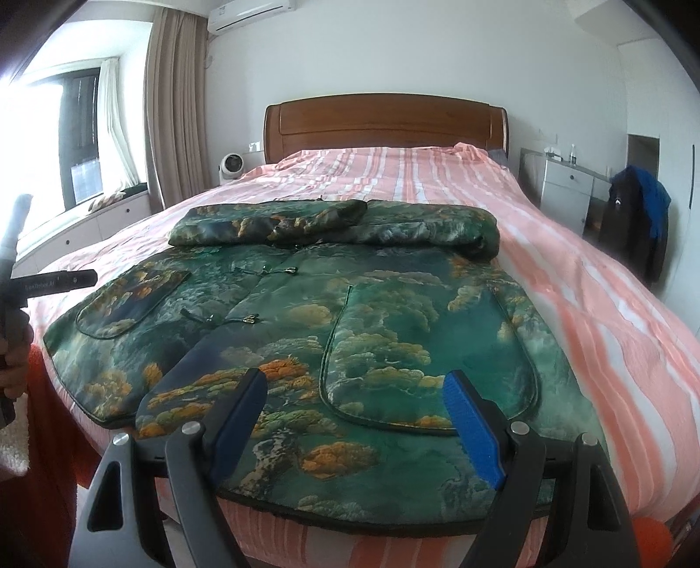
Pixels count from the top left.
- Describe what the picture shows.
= A patterned garment is spread out on a bed in a bright bedroom, with the gripper's two jaws in the foreground and a window to the left.
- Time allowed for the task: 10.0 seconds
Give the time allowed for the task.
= 10.0 seconds
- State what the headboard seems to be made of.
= The headboard seems to be made of wood.
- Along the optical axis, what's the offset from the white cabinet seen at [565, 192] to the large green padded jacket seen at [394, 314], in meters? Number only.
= -1.025
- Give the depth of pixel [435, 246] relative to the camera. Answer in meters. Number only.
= 0.319
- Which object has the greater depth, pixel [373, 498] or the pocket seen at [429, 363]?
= pocket seen at [429, 363]
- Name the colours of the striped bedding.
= pink and white
